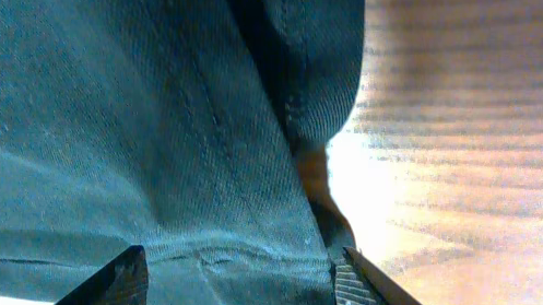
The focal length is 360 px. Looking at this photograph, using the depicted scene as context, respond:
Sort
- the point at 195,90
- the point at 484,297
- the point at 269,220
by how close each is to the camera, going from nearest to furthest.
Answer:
1. the point at 195,90
2. the point at 269,220
3. the point at 484,297

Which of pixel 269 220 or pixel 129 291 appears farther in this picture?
pixel 269 220

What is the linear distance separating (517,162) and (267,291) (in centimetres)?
10.4

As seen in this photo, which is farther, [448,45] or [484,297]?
[484,297]

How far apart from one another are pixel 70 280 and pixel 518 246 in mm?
195

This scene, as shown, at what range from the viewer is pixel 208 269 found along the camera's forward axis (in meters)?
0.154

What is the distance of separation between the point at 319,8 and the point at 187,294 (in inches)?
5.54

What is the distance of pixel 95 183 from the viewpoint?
127 mm

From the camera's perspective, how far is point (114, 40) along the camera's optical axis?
9.3 cm

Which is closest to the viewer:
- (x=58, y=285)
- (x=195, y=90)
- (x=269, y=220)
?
(x=195, y=90)

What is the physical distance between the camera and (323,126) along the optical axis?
0.107 m

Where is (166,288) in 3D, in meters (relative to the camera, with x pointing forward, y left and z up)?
(0.167, 0.050, -0.065)

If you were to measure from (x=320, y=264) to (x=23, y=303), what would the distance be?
0.602ft

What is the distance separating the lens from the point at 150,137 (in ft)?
0.366

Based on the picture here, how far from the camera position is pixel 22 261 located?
0.170 metres

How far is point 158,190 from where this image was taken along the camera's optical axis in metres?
0.123

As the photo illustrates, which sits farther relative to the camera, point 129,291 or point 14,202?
point 14,202

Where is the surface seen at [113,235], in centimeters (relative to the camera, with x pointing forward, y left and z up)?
(14.7, 6.8, -3.6)

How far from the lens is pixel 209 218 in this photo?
12.5 centimetres

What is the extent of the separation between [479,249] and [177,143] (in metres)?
0.113

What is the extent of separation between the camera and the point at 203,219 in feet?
0.411

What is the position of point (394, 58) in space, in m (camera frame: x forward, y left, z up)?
(0.094, -0.032, 0.024)

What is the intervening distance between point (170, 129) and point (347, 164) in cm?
5.7
